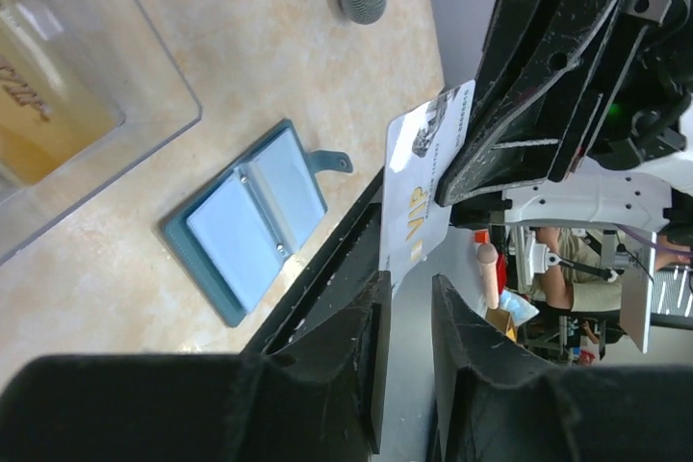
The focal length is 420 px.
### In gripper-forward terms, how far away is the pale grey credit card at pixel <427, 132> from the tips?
4.4cm from the fingertips.

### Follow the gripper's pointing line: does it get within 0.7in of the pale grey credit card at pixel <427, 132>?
no

